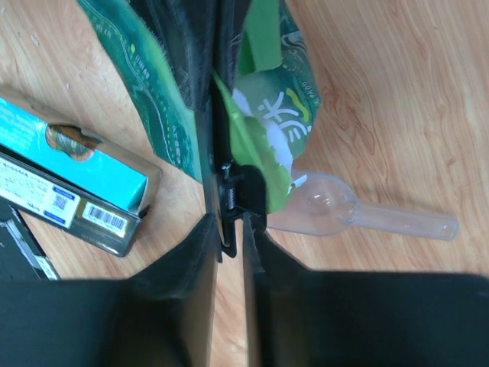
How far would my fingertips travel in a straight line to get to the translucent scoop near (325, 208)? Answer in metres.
0.201 m
